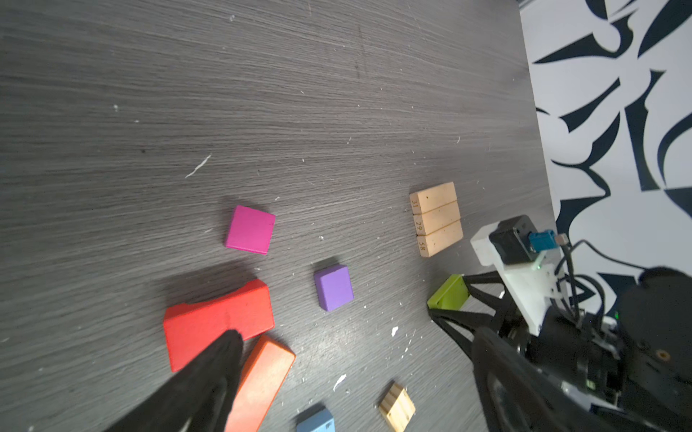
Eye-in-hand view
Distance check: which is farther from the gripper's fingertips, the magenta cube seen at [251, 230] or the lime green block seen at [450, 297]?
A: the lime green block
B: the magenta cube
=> A
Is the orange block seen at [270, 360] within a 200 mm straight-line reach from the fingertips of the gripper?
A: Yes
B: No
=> A
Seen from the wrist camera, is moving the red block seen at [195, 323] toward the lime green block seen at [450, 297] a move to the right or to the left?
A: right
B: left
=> A
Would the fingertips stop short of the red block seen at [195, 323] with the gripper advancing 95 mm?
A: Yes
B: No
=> B
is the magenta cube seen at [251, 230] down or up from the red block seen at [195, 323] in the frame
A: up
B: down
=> A
